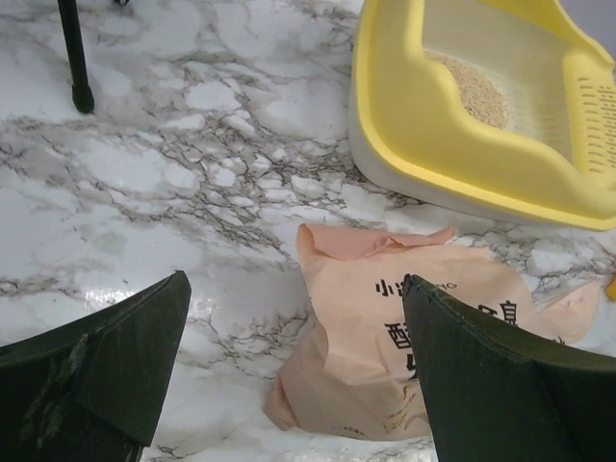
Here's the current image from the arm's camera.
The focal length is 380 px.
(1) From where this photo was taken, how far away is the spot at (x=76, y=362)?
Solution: 8cm
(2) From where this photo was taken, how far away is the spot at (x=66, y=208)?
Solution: 35cm
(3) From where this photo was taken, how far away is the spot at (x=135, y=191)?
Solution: 37cm
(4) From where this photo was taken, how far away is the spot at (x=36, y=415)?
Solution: 7cm
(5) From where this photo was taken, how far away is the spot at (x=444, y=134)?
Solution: 32cm
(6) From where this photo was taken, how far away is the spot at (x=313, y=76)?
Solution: 47cm
